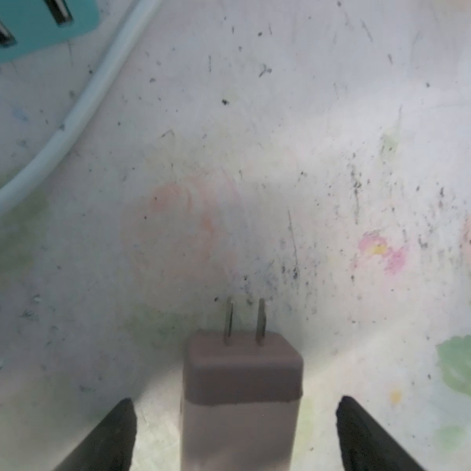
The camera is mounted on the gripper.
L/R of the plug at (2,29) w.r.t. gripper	left
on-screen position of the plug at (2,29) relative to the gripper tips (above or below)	above
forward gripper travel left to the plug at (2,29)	2.5 centimeters
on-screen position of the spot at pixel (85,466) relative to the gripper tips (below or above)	below
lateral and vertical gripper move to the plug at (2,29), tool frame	left: 6.1 centimeters, up: 10.6 centimeters
